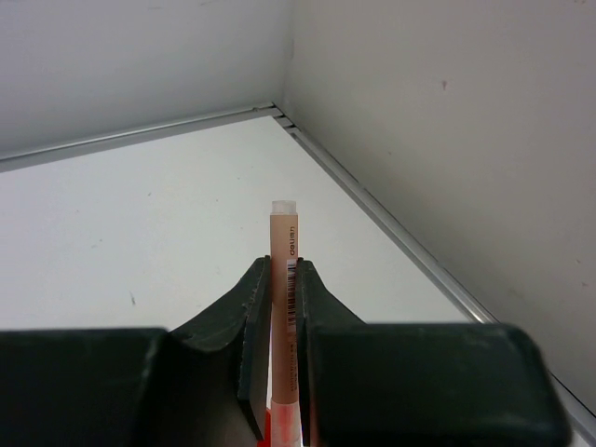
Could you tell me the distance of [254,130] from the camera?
1.698 ft

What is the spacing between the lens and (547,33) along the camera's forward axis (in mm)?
294

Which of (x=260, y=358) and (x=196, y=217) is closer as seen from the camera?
(x=260, y=358)

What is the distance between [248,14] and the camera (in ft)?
1.645

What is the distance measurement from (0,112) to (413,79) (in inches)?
18.49

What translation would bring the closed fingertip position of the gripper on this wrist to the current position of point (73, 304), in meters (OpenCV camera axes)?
(-0.187, 0.049, 0.157)

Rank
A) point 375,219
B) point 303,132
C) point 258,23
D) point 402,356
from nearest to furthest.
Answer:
1. point 402,356
2. point 375,219
3. point 258,23
4. point 303,132

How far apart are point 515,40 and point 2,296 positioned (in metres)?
0.487

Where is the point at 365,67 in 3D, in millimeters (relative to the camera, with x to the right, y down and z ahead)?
(81, -198, 460)

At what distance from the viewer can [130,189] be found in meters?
0.403

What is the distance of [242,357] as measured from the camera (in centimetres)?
7.4

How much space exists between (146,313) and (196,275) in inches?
2.17

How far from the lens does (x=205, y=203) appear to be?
16.11 inches

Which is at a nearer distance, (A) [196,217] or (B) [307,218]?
(A) [196,217]

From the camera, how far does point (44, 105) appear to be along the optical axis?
0.431 m

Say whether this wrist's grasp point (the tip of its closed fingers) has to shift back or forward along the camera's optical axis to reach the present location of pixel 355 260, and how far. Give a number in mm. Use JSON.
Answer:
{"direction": "forward", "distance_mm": 244}

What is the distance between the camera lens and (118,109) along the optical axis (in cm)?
48.4

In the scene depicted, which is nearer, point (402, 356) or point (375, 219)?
point (402, 356)

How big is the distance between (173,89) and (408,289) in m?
0.409

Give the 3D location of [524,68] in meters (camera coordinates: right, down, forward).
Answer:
(0.195, -0.136, 0.315)

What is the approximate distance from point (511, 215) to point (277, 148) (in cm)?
29.5

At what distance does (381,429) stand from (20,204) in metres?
0.446

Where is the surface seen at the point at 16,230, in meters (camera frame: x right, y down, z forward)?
(-0.271, 0.006, 0.343)

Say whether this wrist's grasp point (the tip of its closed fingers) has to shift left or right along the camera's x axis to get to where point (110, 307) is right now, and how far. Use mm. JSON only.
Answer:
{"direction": "left", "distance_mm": 157}

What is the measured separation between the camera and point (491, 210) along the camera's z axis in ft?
1.258

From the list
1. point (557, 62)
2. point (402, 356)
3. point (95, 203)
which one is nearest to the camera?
point (402, 356)

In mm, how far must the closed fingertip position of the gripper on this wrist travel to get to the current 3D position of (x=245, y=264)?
222
